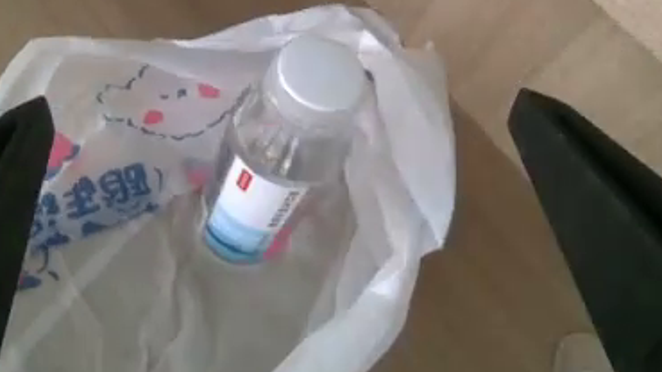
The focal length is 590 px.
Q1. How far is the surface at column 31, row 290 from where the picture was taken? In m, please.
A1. The camera sees the surface at column 31, row 290 at a depth of 0.330 metres.

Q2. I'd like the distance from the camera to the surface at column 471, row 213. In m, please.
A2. The picture puts the surface at column 471, row 213 at a depth of 0.470 metres.

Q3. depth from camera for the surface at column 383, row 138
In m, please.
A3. The estimated depth of the surface at column 383, row 138 from the camera is 0.319 metres.

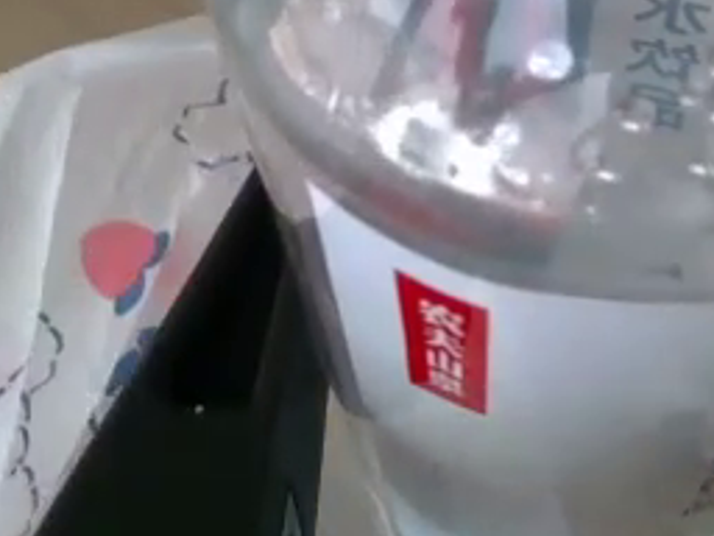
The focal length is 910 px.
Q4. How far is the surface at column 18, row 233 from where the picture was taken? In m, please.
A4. The camera sees the surface at column 18, row 233 at a depth of 0.262 metres.

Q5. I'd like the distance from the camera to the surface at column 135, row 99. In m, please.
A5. The picture puts the surface at column 135, row 99 at a depth of 0.275 metres.

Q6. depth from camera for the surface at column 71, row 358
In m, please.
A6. The estimated depth of the surface at column 71, row 358 from the camera is 0.279 metres.

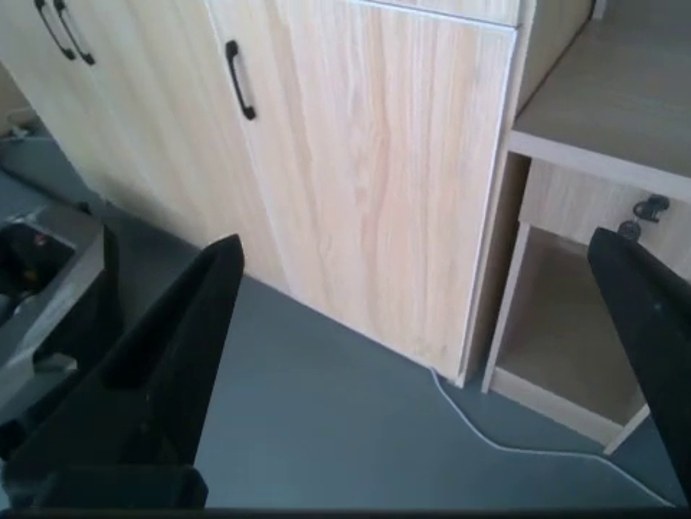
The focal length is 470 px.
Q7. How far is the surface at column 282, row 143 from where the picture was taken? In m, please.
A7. The camera sees the surface at column 282, row 143 at a depth of 0.759 metres.

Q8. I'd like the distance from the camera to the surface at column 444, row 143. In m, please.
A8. The picture puts the surface at column 444, row 143 at a depth of 0.597 metres.

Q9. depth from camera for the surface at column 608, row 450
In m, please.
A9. The estimated depth of the surface at column 608, row 450 from the camera is 0.930 metres.

